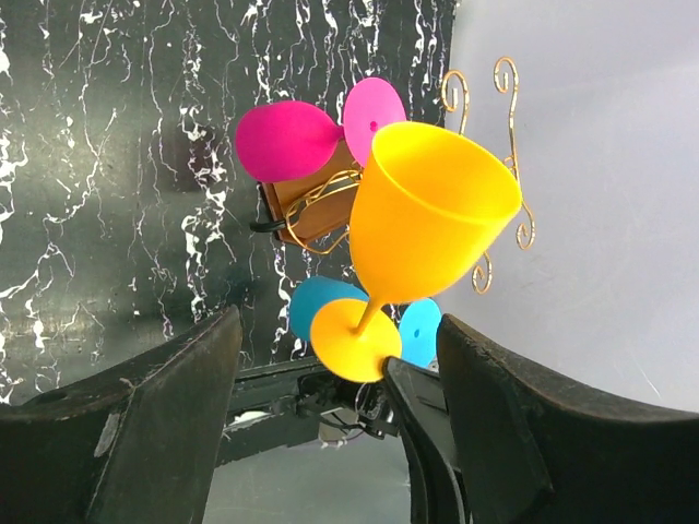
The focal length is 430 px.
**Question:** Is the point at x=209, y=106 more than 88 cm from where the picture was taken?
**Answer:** no

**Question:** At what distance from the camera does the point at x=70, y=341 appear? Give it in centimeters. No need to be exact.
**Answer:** 46

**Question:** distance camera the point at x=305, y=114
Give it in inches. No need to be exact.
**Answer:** 16

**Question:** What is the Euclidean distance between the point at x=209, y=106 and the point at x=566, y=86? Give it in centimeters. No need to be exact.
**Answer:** 61

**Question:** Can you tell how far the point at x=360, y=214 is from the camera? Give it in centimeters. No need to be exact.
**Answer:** 23

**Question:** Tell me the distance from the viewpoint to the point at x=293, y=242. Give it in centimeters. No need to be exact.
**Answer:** 63

